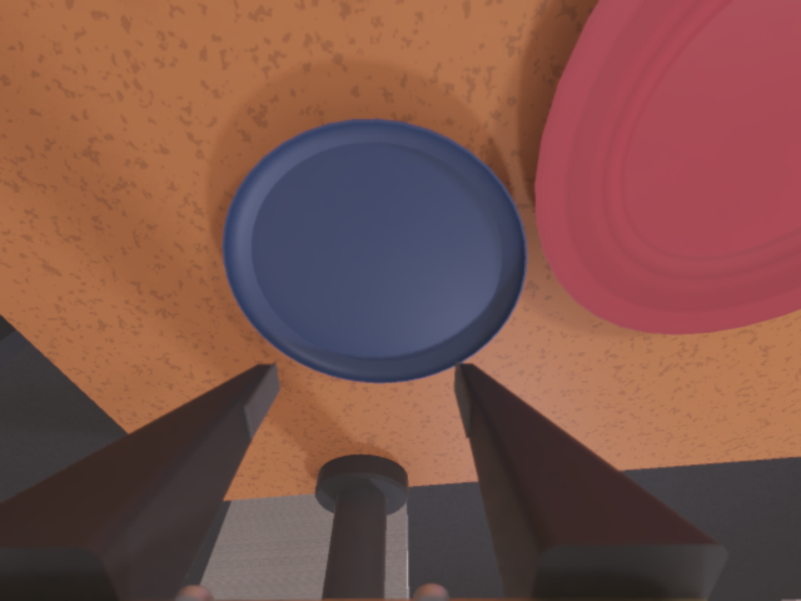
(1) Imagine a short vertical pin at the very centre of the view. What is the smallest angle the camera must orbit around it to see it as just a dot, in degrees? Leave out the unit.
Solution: 36
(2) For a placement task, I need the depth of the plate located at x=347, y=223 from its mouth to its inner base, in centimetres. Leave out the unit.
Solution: 1
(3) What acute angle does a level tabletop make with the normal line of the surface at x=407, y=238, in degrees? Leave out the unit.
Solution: 90
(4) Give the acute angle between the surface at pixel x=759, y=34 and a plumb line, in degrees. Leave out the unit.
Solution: 90
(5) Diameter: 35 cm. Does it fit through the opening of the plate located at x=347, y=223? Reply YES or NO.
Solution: NO
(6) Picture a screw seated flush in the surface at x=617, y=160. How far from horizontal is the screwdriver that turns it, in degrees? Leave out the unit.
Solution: 70
